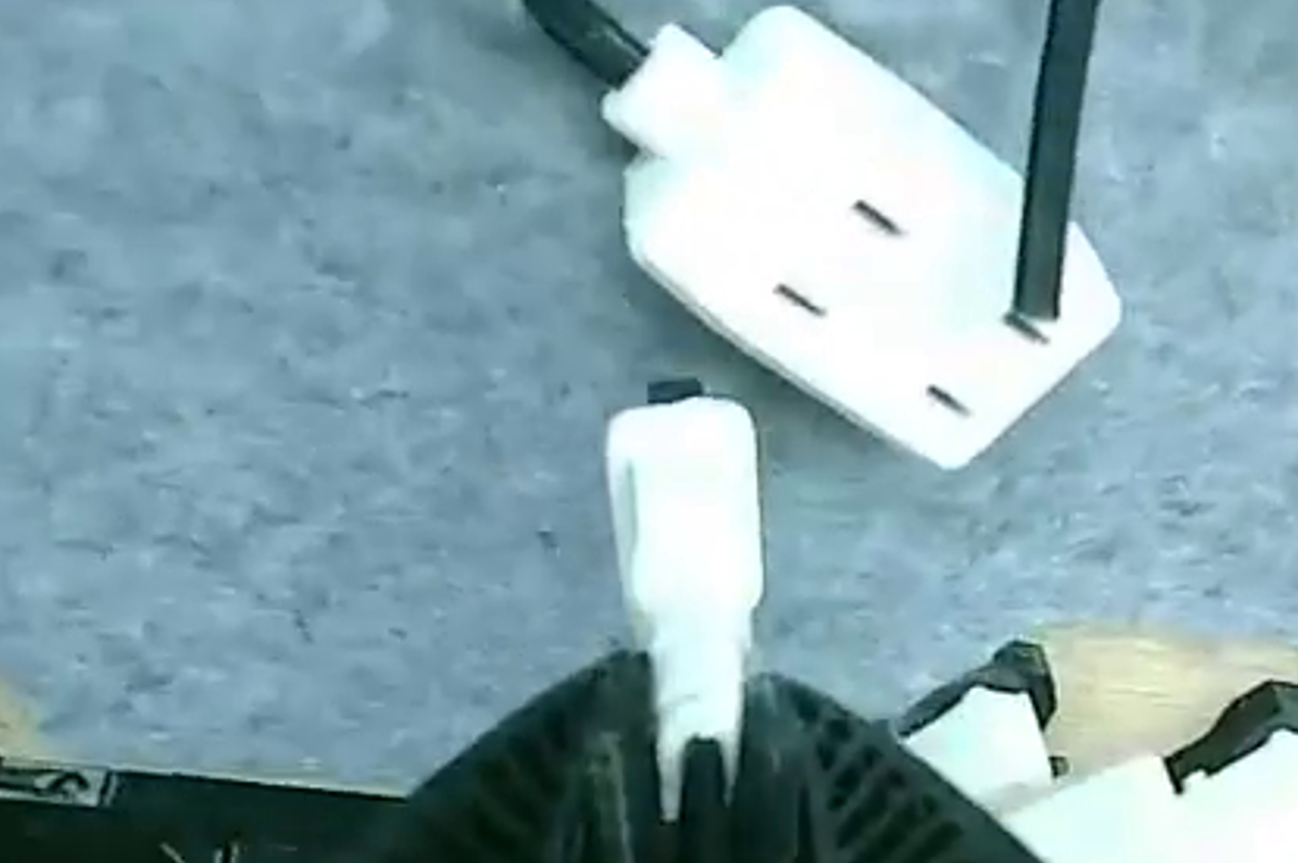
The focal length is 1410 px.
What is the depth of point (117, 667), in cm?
18.7
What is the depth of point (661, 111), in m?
0.141
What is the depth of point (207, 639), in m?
0.186
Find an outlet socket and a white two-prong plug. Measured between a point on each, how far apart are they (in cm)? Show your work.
Outlet socket: pixel (849, 273), depth ≈ 14.6 cm
White two-prong plug: pixel (683, 504), depth ≈ 13.8 cm
Difference in the image plane ≈ 2.9 cm
Depth difference = 14.6 - 13.8 = 0.8 cm
Straight-line distance = √(difference in the image plane² + depth difference²) = √(2.9² + 0.8²) = 3.0 cm
